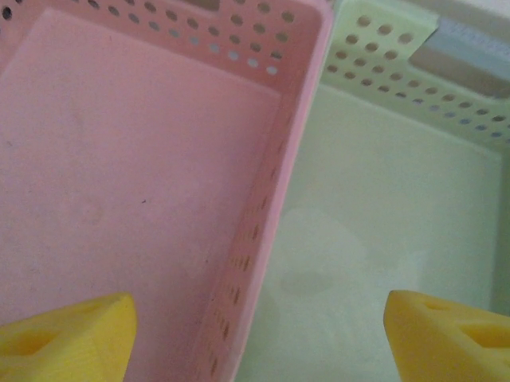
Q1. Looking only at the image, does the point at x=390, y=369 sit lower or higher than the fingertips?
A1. lower

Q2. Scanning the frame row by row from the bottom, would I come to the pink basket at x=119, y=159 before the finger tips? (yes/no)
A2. no

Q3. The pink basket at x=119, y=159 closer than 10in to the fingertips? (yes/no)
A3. yes

